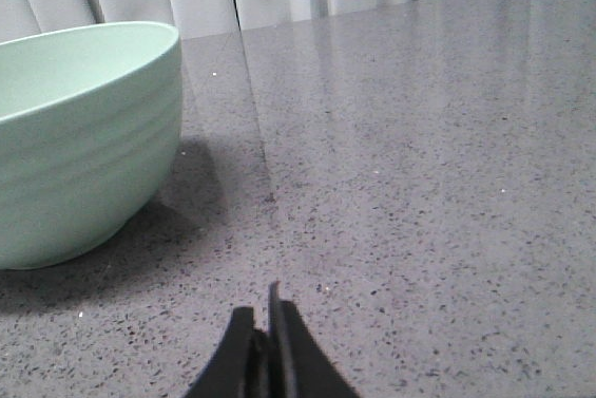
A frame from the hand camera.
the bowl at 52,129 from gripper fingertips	13.8 cm
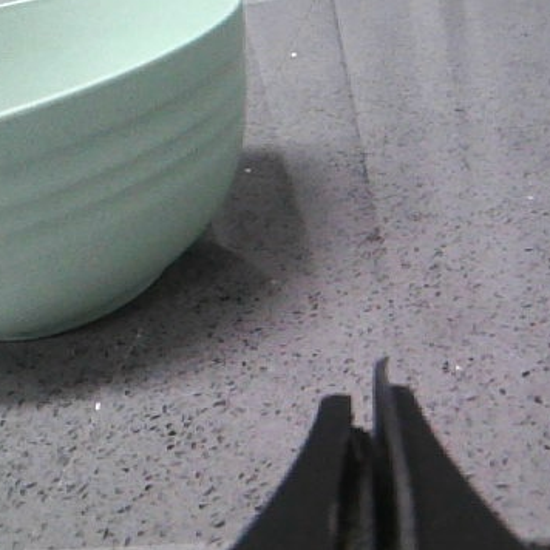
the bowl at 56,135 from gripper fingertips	13.8 cm
